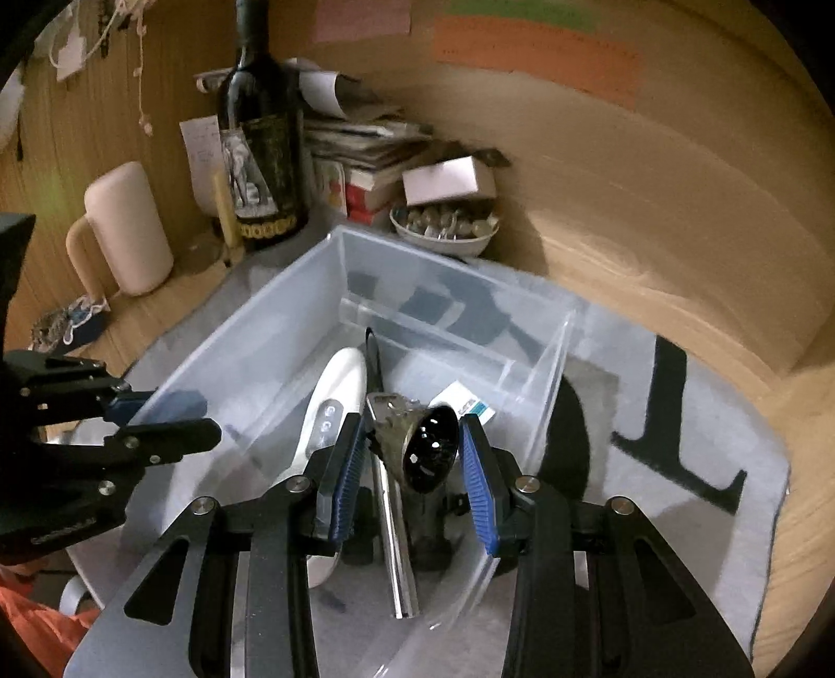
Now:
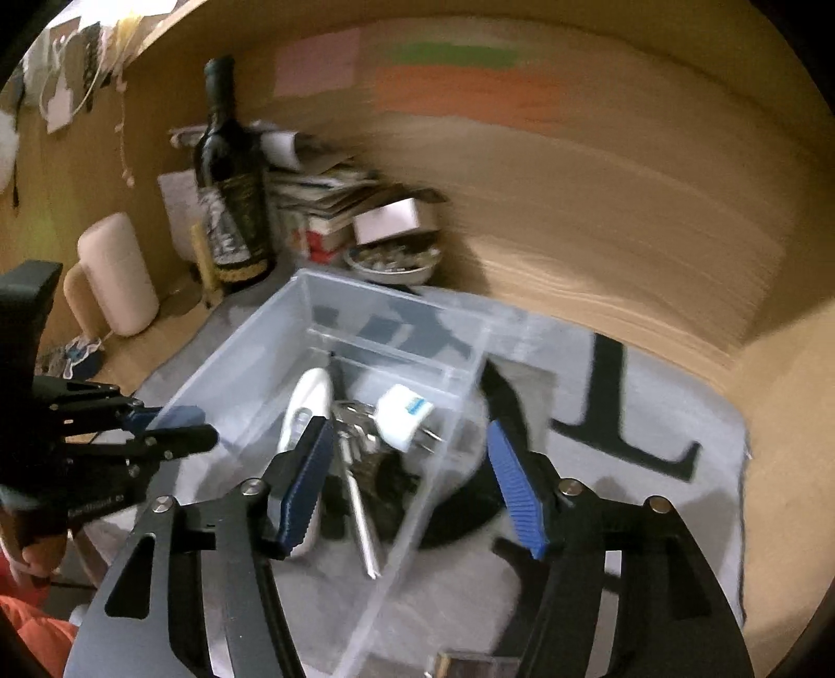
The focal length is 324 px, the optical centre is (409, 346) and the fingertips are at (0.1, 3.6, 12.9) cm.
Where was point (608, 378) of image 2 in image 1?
[668, 389]
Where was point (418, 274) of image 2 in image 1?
[473, 245]
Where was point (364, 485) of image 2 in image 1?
[400, 503]
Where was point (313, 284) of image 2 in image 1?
[350, 245]
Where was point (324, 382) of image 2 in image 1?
[358, 367]
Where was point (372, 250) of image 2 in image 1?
[421, 212]
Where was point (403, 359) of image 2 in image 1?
[454, 344]
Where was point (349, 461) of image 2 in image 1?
[385, 472]
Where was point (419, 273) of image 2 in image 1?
[474, 243]
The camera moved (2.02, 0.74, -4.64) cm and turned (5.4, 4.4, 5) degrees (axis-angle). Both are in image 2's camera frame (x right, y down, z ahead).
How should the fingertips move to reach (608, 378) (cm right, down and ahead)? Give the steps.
Same point in image 1: (668, 389)
Lens distortion: too large to triangulate
Estimated depth ≈ 27.8 cm
Right of the camera ≈ 19.8 cm
Down from the camera ≈ 3.2 cm
From the fingertips = (right, down, depth) - fingertips = (19.8, 3.2, 27.8) - (0.1, 3.6, 12.9) = (19.7, -0.4, 14.9) cm
Is that point where the fingertips would close? no
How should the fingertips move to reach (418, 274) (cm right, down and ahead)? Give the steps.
Same point in image 1: (473, 245)
Lens distortion: too large to triangulate
Estimated depth ≈ 33.8 cm
Right of the camera ≈ 0.9 cm
Down from the camera ≈ -7.7 cm
From the fingertips = (right, down, depth) - fingertips = (0.9, -7.7, 33.8) - (0.1, 3.6, 12.9) = (0.8, -11.3, 20.9) cm
Is that point where the fingertips would close? no
